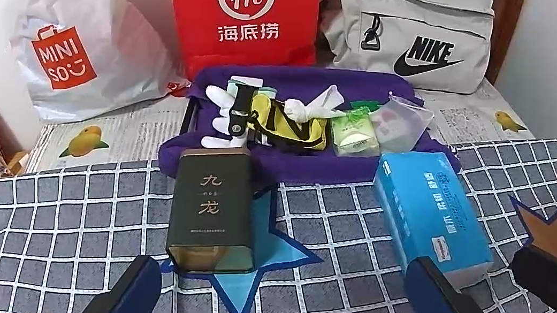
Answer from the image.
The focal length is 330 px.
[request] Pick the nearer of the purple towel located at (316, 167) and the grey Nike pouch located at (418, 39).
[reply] The purple towel.
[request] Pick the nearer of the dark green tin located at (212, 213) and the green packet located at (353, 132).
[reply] The dark green tin.
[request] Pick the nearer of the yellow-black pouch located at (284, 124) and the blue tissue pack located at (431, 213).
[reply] The blue tissue pack.
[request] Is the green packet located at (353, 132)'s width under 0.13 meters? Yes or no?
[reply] Yes.
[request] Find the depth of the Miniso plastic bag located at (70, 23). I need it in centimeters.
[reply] 33.3 centimeters.
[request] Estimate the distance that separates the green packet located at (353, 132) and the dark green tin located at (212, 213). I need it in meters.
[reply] 0.213 meters.
